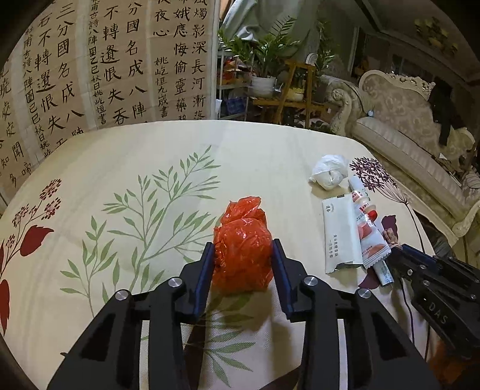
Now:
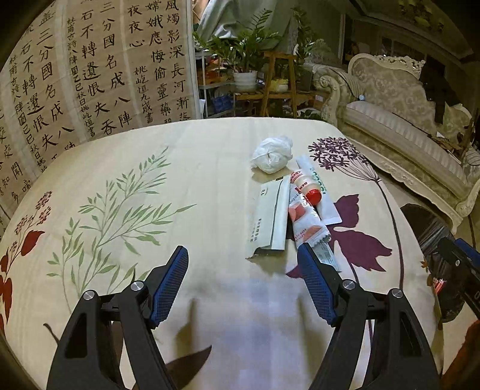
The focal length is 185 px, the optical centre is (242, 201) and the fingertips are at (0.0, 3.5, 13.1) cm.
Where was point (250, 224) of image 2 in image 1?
[324, 239]
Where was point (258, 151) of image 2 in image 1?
[320, 166]
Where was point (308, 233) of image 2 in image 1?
[374, 250]
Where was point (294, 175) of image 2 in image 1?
[354, 195]
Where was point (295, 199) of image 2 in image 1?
[361, 218]
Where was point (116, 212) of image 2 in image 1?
[162, 216]
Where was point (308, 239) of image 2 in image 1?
[373, 255]
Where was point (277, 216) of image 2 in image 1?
[352, 234]
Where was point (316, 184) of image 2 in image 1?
[374, 206]
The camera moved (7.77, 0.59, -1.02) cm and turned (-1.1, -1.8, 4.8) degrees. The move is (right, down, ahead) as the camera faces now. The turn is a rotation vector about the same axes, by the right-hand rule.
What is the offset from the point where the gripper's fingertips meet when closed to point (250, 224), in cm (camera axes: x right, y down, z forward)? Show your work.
In image 1: (324, 239)
Lens distortion: too large to triangulate
Estimated depth ≈ 17.3 cm
Right of the camera = (x − centre x) × depth / focal length = (250 − 242) × 17.3 / 185 = 0.7 cm
Down from the camera = (y − centre y) × depth / focal length = (224 − 201) × 17.3 / 185 = 2.2 cm
Offset = (right, down, depth) − fingertips = (0.7, 2.2, 17.3) − (0.0, 3.5, 13.1) = (0.7, -1.3, 4.2) cm
Is that point where the fingertips would close? no
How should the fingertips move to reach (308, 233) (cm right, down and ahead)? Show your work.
In image 1: (374, 250)
Lens distortion: too large to triangulate
Estimated depth ≈ 13.8 cm
Right of the camera ≈ 5.3 cm
Down from the camera ≈ 2.5 cm
Offset = (right, down, depth) − fingertips = (5.3, 2.5, 13.8) − (0.0, 3.5, 13.1) = (5.3, -1.0, 0.7) cm
Is that point where the fingertips would close? no
